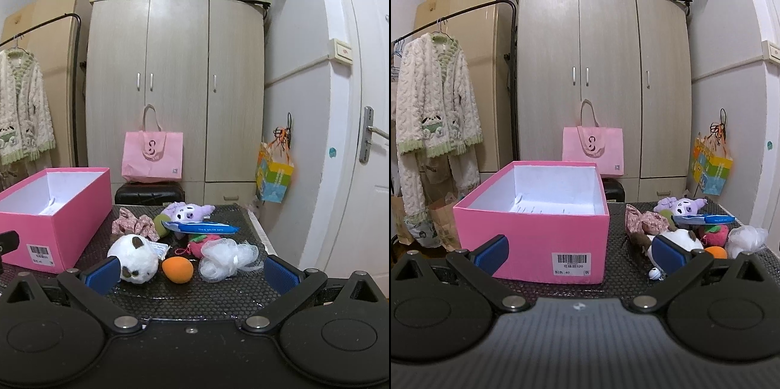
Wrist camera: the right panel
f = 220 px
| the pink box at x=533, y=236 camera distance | 10 inches |
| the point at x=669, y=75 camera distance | 44 inches |
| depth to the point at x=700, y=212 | 20 inches |
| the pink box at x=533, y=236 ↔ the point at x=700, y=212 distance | 16 inches |
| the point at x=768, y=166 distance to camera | 26 inches |
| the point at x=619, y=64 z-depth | 43 inches |
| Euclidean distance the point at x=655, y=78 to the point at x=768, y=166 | 31 inches |
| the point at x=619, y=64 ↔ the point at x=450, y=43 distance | 38 inches |
